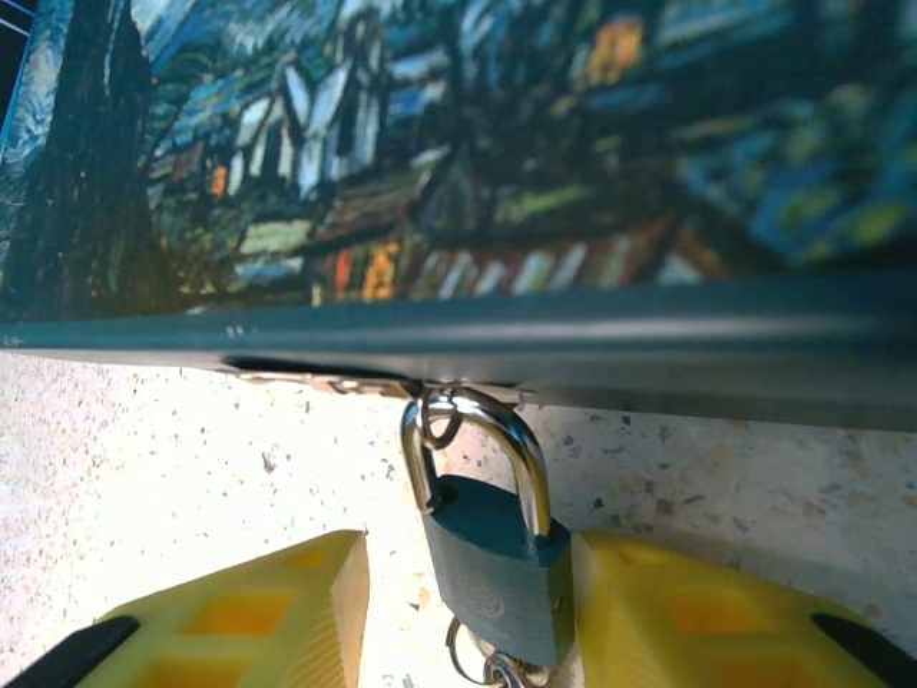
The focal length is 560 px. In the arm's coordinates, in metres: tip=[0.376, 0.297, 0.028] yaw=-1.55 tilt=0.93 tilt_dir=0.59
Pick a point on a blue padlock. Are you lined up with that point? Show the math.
Blue padlock: at (502, 555)
Spot straight below the gripper: (468, 558)
Gap right in the picture ≈ 0.014 m
Gap up in the picture ≈ 0.001 m
Picture right, in the arm's axes = (cos(yaw), sin(yaw)) = (cos(-1.55), sin(-1.55)) = (0.021, -1.000)
Picture up, in the arm's axes = (-sin(yaw), cos(yaw)) = (1.000, 0.021)
Move = gap right × picture right + gap up × picture up = 0.014 × (0.021, -1.000) + 0.001 × (1.000, 0.021) = (0.001, -0.014) m
New position = tip + move = (0.376, 0.297) + (0.001, -0.014) = (0.377, 0.283) m
Length of the move = √(0.001² + (-0.014)²) = 0.014 m
Lined up (within 0.02 m)? 0.014 < 0.02, so yes
